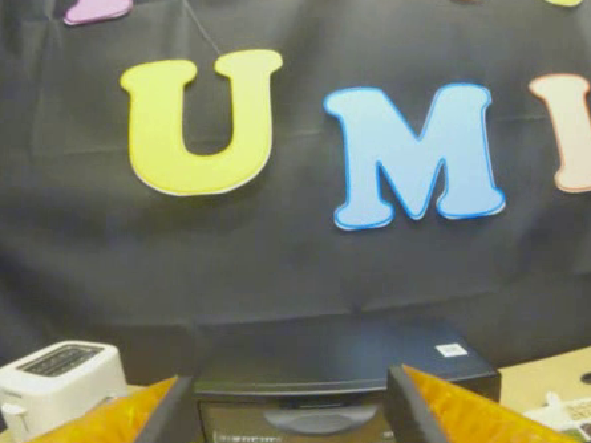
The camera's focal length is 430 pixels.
Tell me how far into the scene the point at (x=324, y=265) sits, measured from the camera. [centimeters]
Answer:
Around 83.9 centimetres.
Estimate the true distance between the point at (x=569, y=108) and the oven seen at (x=303, y=441). [centimeters]
Answer:
Around 96.3 centimetres.
How far into the scene is the oven seen at (x=303, y=441), counting from the camera (centimeters)?
Answer:
Around 43.4 centimetres.
